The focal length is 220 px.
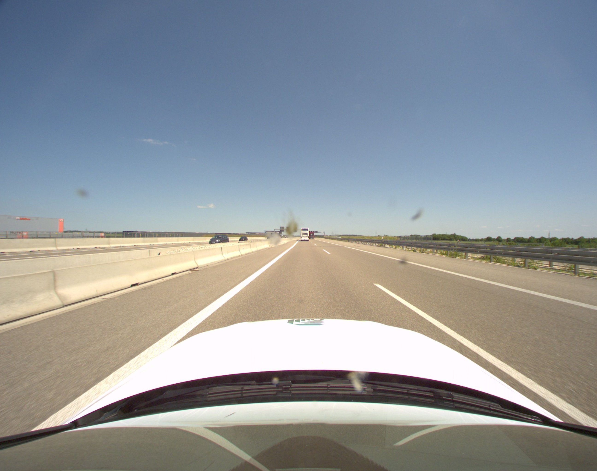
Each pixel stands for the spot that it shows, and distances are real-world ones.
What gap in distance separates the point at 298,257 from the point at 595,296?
1313 centimetres

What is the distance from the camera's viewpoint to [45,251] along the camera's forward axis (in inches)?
859

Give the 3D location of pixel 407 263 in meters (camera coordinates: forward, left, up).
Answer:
(12.26, -5.74, -1.58)

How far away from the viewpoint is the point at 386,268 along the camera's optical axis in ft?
33.9

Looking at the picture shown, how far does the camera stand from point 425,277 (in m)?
8.08

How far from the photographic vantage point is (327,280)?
7618 millimetres

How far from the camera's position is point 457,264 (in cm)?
1157

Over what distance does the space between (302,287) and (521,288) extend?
6.20 meters

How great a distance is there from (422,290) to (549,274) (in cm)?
657

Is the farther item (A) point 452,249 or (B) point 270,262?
(A) point 452,249

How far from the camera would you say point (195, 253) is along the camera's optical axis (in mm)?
11083

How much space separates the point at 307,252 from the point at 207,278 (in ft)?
41.4

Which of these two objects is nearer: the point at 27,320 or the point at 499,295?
the point at 27,320

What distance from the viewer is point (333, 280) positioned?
7.73 m

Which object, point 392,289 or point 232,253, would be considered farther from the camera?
point 232,253

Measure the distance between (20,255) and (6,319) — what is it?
23.7 metres

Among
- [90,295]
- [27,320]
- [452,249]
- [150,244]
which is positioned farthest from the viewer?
[150,244]

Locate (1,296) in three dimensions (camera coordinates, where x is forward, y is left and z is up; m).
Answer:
(4.03, 5.44, -1.11)

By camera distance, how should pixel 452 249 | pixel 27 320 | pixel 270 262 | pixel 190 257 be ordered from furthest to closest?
pixel 452 249 → pixel 270 262 → pixel 190 257 → pixel 27 320

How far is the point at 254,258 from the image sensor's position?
52.6 ft

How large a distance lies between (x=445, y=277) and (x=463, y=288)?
5.99 ft

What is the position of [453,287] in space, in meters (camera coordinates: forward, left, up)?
(6.47, -4.37, -1.52)

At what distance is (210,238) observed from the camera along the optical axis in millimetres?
59071
